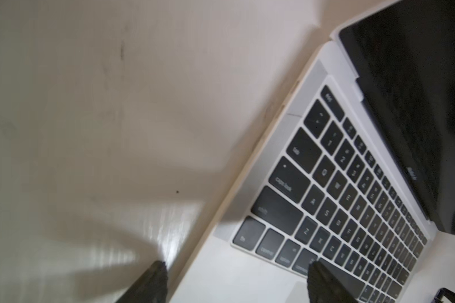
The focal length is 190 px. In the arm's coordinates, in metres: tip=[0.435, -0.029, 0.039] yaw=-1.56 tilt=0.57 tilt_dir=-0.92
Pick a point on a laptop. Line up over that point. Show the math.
Laptop: at (331, 195)
Spot straight below the gripper: (225, 251)
Error right in the picture ≈ 0.083 m
Error up in the picture ≈ 0.021 m
Picture right, in the arm's axes = (cos(yaw), sin(yaw)) = (cos(-1.56), sin(-1.56)) = (0.011, -1.000)
Picture up, in the arm's axes = (-sin(yaw), cos(yaw)) = (1.000, 0.011)
Move = error right × picture right + error up × picture up = 0.083 × (0.011, -1.000) + 0.021 × (1.000, 0.011) = (0.022, -0.083) m
Target = tip + move = (0.435, -0.029) + (0.022, -0.083) = (0.457, -0.112) m
Distance to move = √(0.022² + (-0.083)²) = 0.086 m
Lined up to begin with (within 0.02 m)? 0.086 ≥ 0.02, so no
